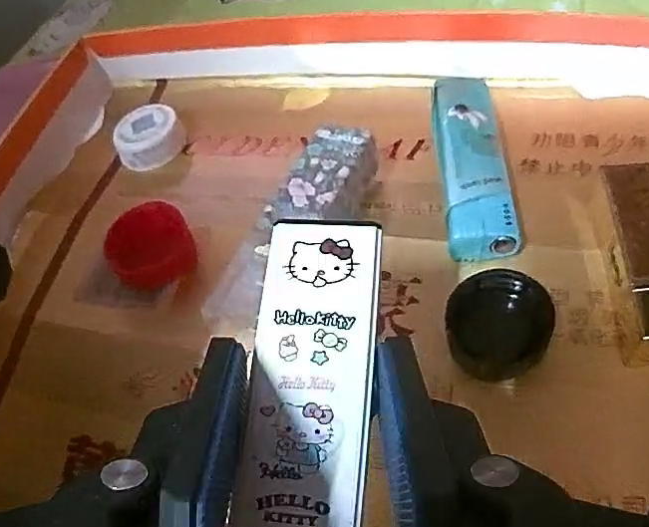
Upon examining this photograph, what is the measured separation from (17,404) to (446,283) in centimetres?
14.6

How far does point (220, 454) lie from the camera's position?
0.091 m

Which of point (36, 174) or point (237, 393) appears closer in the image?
point (237, 393)

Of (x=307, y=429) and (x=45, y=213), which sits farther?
(x=45, y=213)

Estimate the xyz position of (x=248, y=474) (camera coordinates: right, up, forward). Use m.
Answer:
(-0.014, -0.041, 0.113)

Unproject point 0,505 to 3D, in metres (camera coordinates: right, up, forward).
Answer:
(-0.101, -0.080, 0.166)

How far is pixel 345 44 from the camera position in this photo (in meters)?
0.239

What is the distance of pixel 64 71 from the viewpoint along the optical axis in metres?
0.257

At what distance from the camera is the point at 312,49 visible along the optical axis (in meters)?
0.244

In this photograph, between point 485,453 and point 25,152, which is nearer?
point 485,453

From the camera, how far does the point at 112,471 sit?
81 mm

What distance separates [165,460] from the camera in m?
0.086

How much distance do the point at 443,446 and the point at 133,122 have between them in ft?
0.665

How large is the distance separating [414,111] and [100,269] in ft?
0.435

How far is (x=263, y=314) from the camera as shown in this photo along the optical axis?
12.7cm

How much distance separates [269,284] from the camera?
0.130m

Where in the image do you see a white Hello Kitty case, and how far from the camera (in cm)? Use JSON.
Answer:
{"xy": [312, 392], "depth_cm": 11.9}

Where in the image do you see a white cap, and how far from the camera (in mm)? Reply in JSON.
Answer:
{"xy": [148, 134], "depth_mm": 237}

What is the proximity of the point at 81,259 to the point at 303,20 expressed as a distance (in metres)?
0.129

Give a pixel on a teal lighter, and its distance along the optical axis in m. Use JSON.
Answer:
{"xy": [472, 167], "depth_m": 0.193}

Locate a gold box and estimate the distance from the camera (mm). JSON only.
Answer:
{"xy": [646, 257], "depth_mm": 153}

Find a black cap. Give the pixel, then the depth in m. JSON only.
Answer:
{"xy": [501, 324], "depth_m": 0.159}

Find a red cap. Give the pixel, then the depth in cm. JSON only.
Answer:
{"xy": [150, 247], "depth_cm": 20.0}
